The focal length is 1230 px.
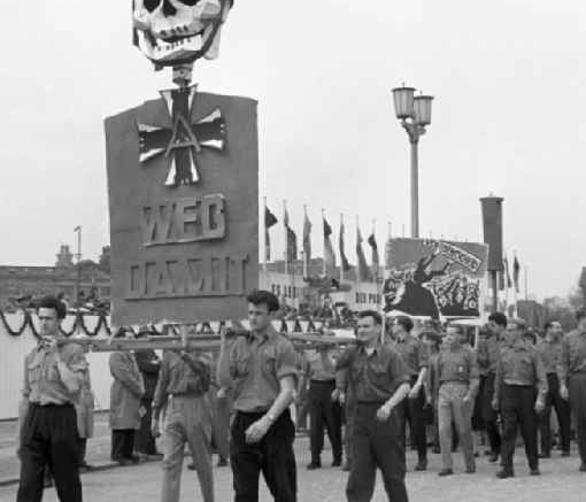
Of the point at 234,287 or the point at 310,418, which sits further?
the point at 310,418

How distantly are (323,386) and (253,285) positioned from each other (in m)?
7.16

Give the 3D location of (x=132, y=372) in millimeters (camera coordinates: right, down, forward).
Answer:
(-2183, 1661, 16690)

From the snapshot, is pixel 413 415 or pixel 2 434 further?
pixel 2 434

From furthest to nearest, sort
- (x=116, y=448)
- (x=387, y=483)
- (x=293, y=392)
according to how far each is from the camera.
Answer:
1. (x=116, y=448)
2. (x=387, y=483)
3. (x=293, y=392)

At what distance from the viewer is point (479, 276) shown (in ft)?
65.6

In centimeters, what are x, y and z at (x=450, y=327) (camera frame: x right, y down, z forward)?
(198, 96, 1554)

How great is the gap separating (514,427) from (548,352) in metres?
2.57

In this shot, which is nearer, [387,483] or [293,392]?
[293,392]

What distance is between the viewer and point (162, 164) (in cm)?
977

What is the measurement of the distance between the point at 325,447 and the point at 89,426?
200 inches

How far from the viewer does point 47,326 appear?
30.7 ft

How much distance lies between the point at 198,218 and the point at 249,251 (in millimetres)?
550

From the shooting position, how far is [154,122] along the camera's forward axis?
9815 mm

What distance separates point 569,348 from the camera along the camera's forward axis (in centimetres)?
1476

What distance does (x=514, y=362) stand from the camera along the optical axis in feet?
49.1

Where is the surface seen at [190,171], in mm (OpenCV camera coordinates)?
(-806, -622, 9615)

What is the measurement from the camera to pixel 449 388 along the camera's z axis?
1516cm

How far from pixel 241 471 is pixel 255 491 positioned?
0.19 meters

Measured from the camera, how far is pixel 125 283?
998cm

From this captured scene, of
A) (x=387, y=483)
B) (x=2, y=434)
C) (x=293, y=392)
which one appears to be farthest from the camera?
(x=2, y=434)

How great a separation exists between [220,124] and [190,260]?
3.56 ft

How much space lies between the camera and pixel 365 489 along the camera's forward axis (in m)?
9.92
